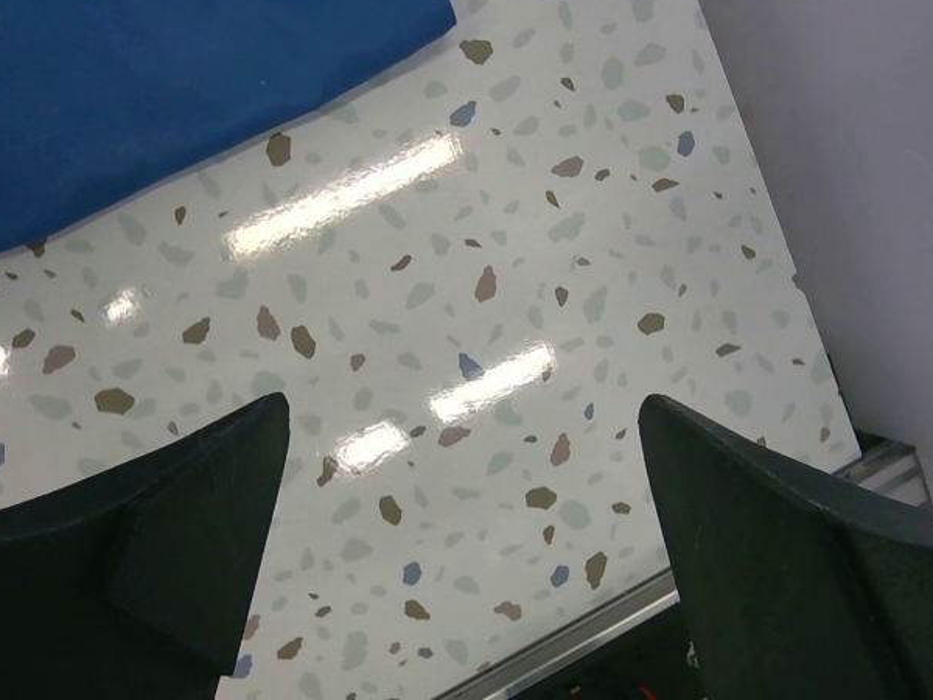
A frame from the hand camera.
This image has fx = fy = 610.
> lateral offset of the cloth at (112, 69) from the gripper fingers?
left 7.4 in
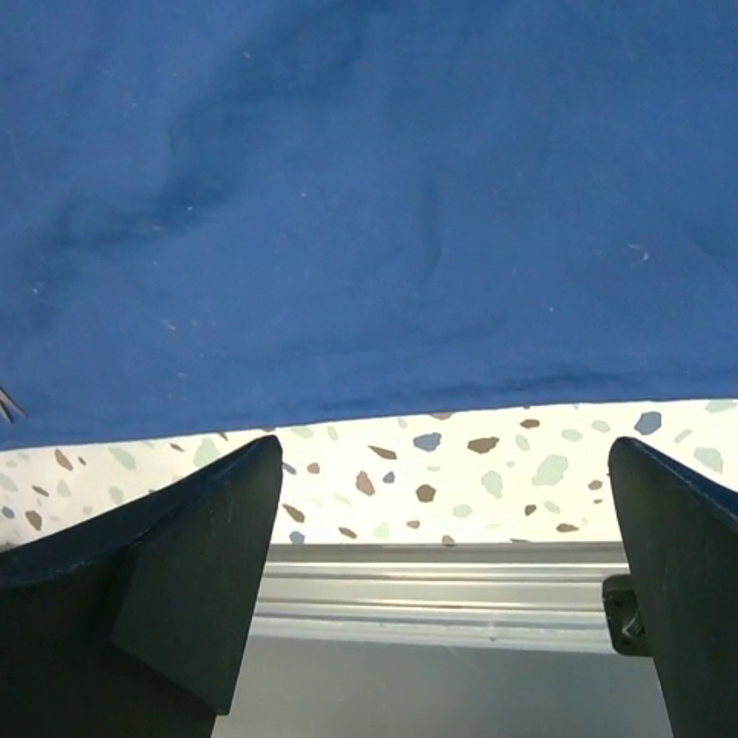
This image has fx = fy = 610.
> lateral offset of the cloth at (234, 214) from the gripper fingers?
left 3.9 in
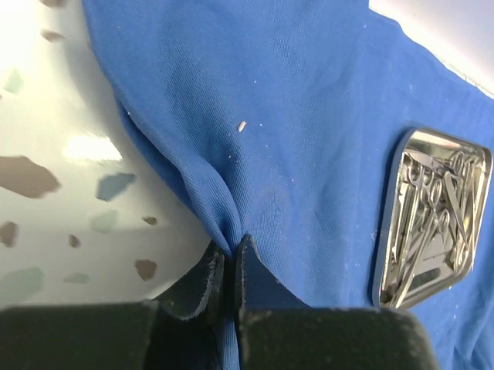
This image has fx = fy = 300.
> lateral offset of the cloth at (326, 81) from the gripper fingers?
right 2.1 in
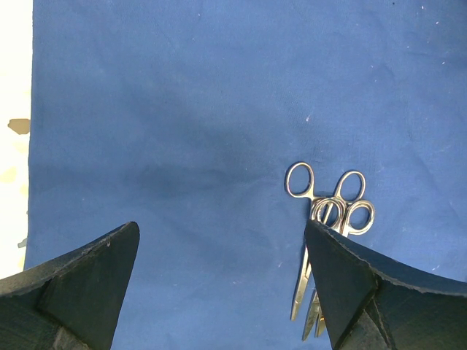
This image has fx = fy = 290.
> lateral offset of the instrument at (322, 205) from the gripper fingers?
right 3.0 in
